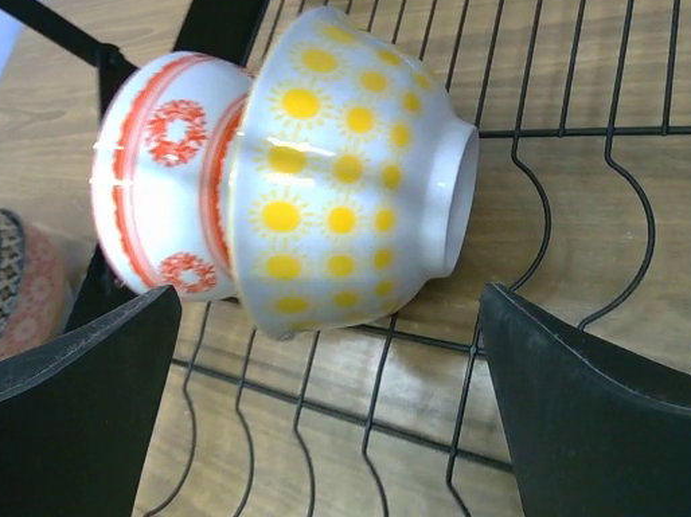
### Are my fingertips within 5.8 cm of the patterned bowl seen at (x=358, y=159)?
Yep.

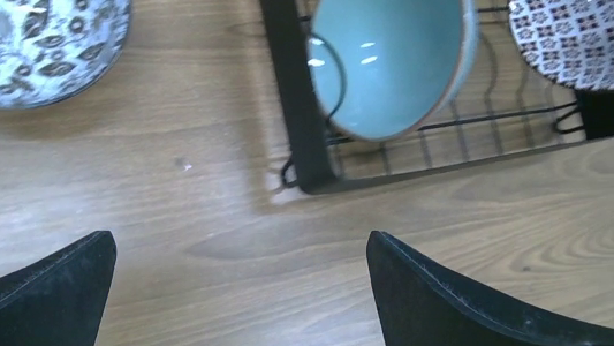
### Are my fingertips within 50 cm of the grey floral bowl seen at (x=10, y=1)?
Yep.

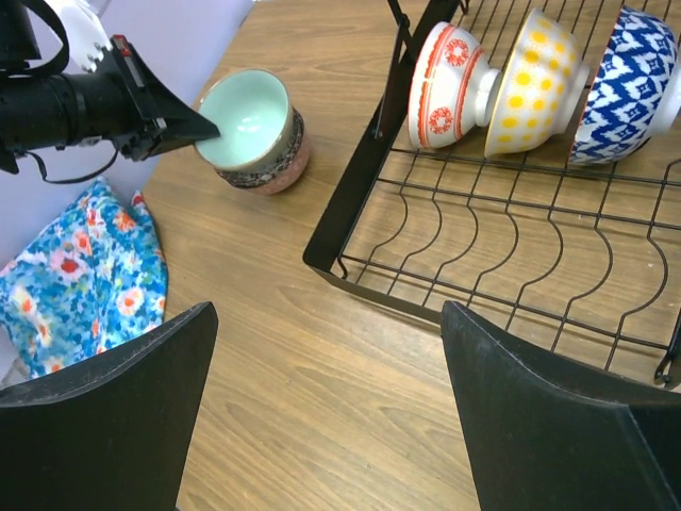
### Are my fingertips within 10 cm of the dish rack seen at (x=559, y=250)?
Nope.

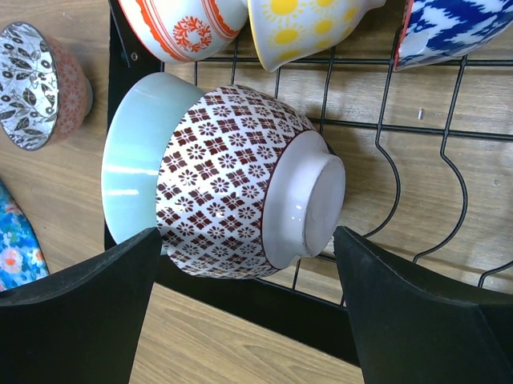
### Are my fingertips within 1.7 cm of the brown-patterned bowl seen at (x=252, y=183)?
Nope.

